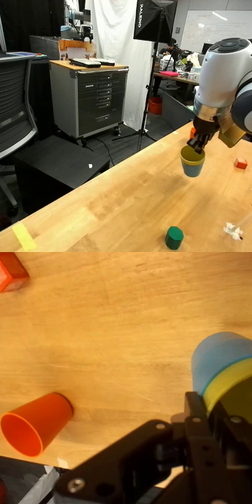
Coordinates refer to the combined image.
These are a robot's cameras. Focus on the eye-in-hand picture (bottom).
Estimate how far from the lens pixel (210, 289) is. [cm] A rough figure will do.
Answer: 26cm.
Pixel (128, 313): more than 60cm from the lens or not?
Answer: Nope.
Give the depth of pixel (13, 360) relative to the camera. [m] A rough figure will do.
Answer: 0.45m.
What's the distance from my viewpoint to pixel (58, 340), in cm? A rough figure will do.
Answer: 39cm.
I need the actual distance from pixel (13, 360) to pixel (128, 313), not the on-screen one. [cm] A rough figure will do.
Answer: 24cm.
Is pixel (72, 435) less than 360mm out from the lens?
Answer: Nope.
